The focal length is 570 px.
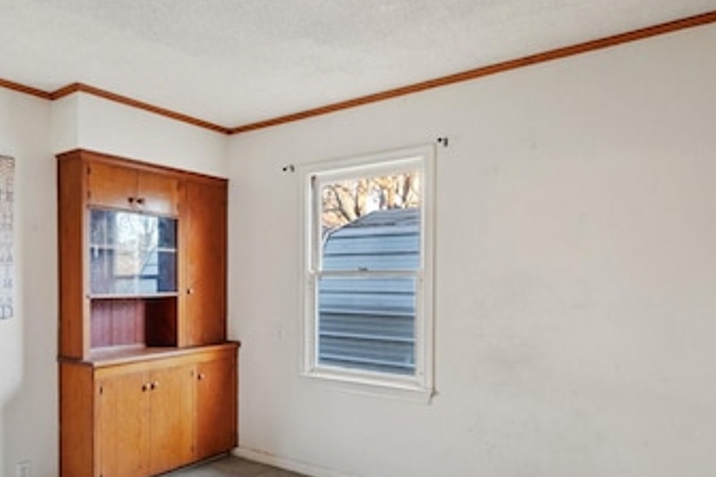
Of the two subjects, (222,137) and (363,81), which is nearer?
(363,81)

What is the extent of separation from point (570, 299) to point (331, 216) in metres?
1.70

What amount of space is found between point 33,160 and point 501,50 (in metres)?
2.84

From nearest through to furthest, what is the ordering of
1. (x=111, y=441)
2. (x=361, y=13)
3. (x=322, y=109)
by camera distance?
(x=361, y=13) → (x=111, y=441) → (x=322, y=109)

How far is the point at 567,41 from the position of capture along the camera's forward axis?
3195mm

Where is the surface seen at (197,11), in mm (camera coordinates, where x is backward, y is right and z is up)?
(-2578, -745, 1018)

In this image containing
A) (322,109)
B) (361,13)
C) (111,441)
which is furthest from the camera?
(322,109)

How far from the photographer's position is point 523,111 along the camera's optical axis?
11.1ft

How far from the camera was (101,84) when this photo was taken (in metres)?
3.39

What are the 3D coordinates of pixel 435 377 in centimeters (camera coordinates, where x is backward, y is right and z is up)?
(-351, 45, -87)

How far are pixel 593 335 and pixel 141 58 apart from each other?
2815 mm

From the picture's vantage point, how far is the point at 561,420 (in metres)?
3.14

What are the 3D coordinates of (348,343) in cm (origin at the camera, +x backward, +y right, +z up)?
(-398, -9, -76)

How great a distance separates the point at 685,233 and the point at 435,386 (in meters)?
1.51

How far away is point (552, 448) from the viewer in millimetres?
3145

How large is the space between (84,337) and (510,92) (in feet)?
9.64

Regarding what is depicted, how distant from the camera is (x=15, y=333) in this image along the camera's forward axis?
318cm

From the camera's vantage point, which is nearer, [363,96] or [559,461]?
[559,461]

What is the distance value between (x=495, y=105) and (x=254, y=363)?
2466 millimetres

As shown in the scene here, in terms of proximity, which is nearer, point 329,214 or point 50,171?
point 50,171

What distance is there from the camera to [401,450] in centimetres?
359

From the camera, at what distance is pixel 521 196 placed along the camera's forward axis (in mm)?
3358

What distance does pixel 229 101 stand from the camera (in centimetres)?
383
